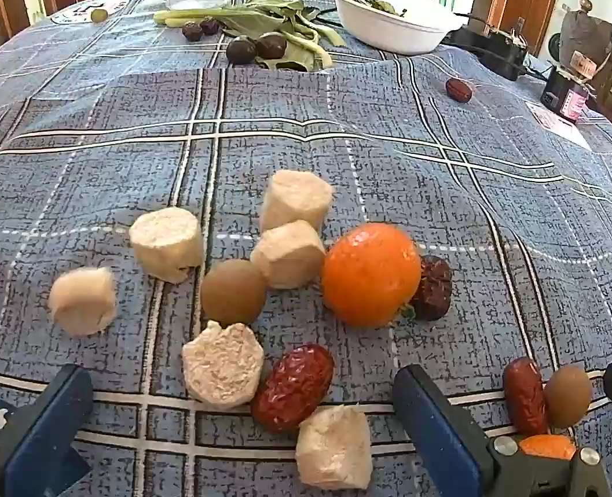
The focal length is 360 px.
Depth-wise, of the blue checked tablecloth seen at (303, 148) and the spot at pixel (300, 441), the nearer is the spot at pixel (300, 441).
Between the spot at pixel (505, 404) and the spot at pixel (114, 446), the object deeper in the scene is the spot at pixel (505, 404).
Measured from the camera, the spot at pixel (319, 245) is 12.5 centimeters away.
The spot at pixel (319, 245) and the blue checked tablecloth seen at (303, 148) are 8.1 centimeters apart.
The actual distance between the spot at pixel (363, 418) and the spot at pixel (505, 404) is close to 6.5 centimeters.
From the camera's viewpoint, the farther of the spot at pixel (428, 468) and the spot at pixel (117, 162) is the spot at pixel (117, 162).
